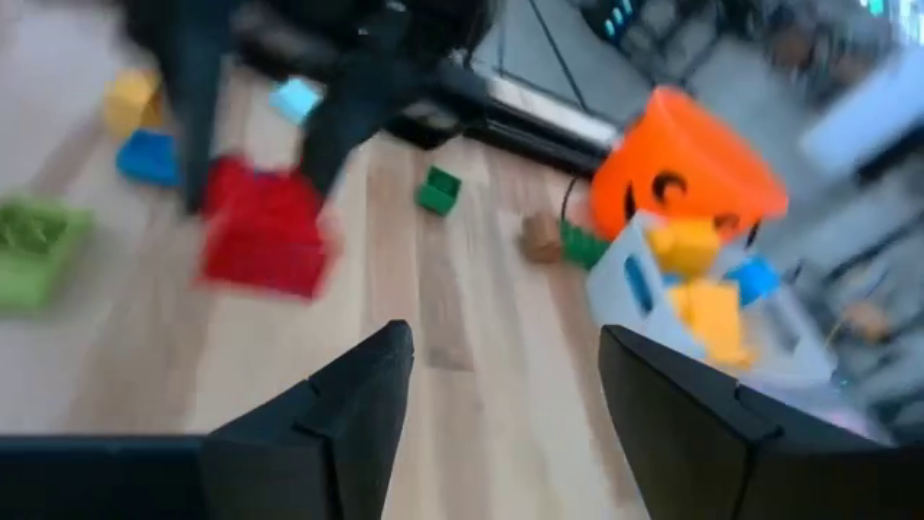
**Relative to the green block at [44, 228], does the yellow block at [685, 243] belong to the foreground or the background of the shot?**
the background

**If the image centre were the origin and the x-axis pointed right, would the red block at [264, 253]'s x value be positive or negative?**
negative

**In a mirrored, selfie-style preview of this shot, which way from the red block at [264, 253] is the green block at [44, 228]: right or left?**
right

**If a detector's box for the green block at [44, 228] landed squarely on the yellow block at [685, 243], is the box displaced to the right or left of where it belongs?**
right

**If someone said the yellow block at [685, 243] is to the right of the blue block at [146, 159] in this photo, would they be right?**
yes

